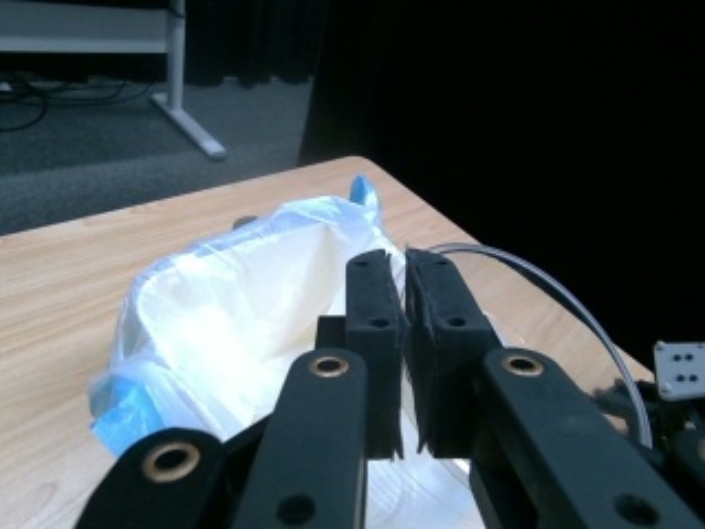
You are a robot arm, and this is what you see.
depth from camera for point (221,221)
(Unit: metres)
0.509 m
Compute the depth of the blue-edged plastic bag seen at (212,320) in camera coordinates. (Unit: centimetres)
27.4 cm
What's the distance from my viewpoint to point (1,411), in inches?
12.1 in
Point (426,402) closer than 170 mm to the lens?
Yep
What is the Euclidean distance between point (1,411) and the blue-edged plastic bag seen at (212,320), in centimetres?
16.6 cm
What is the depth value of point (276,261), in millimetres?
296 mm
